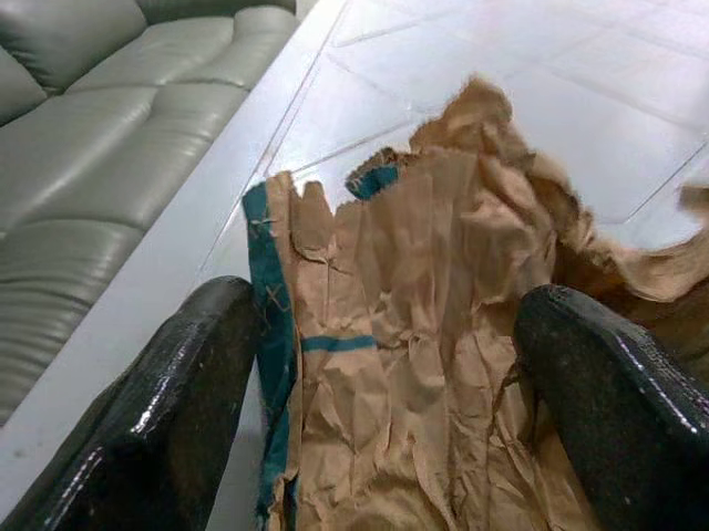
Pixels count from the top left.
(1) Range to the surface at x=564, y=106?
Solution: 26.7 cm.
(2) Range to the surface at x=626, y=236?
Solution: 17.7 cm.
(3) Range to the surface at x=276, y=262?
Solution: 10.8 cm.
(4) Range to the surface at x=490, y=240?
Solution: 11.3 cm.
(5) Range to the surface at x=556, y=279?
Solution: 11.7 cm.
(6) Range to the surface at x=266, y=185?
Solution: 11.8 cm.
